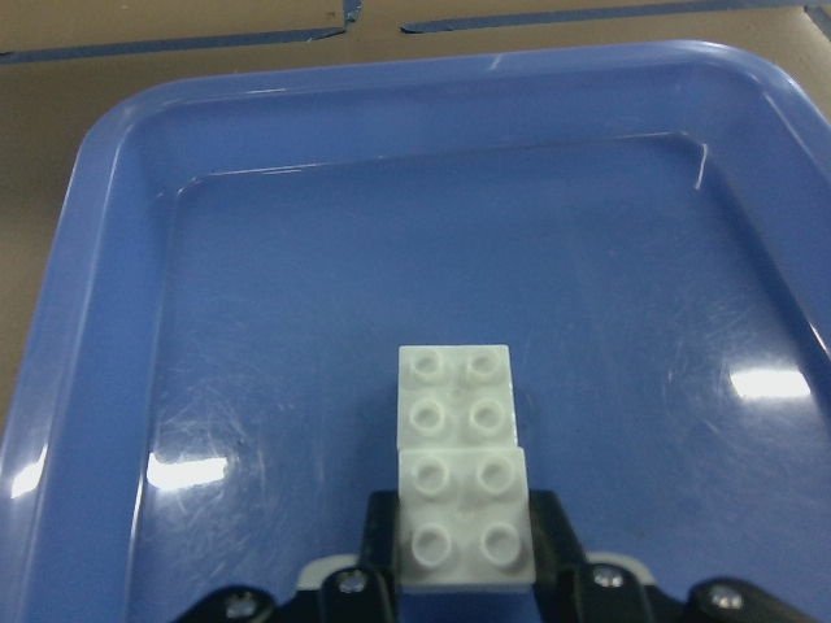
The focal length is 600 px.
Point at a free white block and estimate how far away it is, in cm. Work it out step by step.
Pixel: (455, 396)
Opposite edges: (399, 397), (512, 395)
Apparent span = sqrt((512 - 399)^2 + (397 - 395)^2) = 113 px
Actual span: about 3.1 cm
Depth = focal length * actual span / apparent span = 600 * 3.1 / 113 = 16.5 cm
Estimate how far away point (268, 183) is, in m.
0.243
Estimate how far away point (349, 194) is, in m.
0.240
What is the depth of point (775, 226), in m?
0.220
